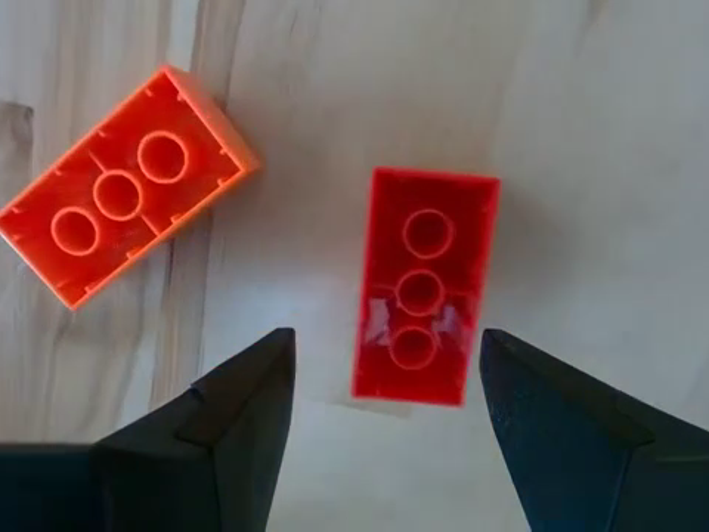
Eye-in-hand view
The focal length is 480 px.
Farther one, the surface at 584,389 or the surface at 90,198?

surface at 90,198

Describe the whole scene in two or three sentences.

Two plastic toy bricks, one red and one orange, lie upside down on a pale wood-grain surface, showing their hollow undersides with three round tubes each. The red one is near the centre, close to the tips of two dark gripper fingers, while the orange one sits at an angle in the upper left.

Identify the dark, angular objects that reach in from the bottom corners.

The gripper's fingers

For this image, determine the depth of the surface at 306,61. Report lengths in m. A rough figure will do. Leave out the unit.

0.13

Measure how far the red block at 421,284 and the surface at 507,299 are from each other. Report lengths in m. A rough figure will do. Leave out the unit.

0.04

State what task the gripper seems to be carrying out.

Picking up a toy brick

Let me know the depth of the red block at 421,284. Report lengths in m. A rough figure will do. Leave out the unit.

0.13

